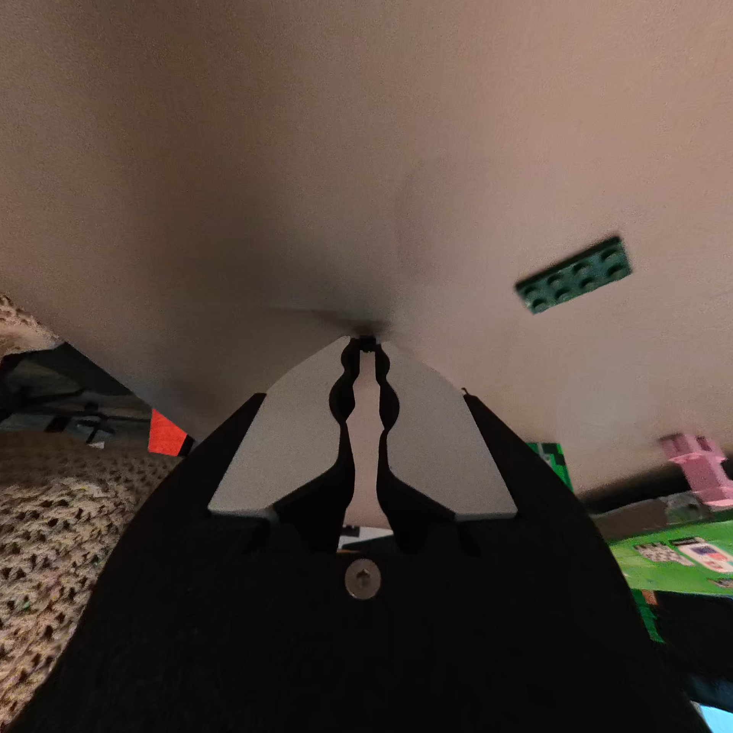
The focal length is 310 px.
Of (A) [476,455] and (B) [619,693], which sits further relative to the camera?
(A) [476,455]

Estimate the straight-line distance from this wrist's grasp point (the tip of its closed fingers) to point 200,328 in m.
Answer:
0.086

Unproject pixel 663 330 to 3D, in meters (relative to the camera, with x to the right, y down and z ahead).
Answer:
(0.123, -0.015, 0.127)

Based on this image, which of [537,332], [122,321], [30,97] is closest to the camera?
[30,97]

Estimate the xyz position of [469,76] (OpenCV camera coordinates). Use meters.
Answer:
(0.023, -0.066, 0.070)

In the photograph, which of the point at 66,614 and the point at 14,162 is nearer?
the point at 14,162

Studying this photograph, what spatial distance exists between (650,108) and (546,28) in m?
0.032

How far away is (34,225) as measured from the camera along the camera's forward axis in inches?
4.50

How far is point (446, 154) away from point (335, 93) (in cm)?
3.2

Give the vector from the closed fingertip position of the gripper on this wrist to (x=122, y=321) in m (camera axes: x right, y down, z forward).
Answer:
(-0.125, -0.013, 0.014)

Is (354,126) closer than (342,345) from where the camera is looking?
Yes

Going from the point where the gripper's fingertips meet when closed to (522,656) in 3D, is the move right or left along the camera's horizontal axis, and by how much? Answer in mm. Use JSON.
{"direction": "right", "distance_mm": 21}

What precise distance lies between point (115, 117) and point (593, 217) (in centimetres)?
13.8

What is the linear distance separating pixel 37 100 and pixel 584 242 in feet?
0.531

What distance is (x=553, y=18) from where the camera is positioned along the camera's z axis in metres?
0.062

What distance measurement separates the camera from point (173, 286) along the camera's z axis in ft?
0.438

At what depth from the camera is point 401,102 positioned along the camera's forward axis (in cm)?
7.5

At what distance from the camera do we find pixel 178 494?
0.215 ft

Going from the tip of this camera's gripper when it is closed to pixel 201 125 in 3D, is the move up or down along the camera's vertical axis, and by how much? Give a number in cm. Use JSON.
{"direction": "up", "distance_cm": 5.5}

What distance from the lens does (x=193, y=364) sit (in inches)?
7.33

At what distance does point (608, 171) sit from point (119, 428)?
9.257ft

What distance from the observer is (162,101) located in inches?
3.13

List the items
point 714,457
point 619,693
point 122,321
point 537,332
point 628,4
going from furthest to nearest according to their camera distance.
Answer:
point 714,457 → point 122,321 → point 537,332 → point 628,4 → point 619,693

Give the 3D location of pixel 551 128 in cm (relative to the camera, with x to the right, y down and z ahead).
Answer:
(4.6, -5.9, 7.6)

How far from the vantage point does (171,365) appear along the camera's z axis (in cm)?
18.9

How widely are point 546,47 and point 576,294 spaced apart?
0.074 meters

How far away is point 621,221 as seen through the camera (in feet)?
0.306
